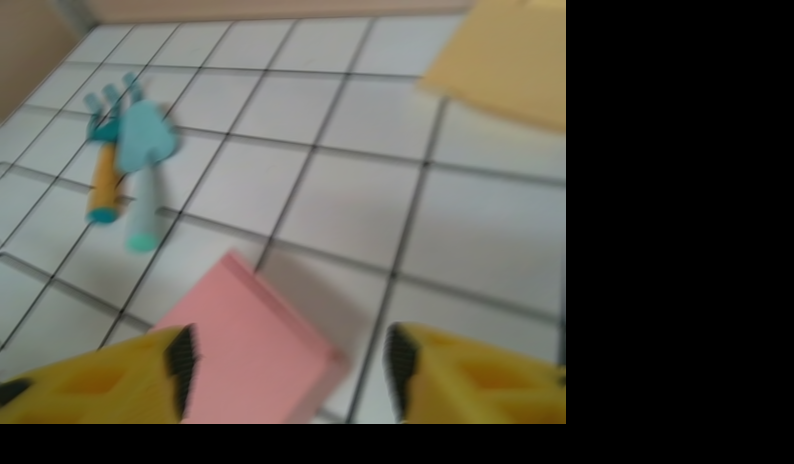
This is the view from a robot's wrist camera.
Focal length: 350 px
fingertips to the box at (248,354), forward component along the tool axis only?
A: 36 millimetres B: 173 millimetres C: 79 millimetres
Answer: C
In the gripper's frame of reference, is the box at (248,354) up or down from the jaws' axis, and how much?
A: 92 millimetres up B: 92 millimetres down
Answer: B
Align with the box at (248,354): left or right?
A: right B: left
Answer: B
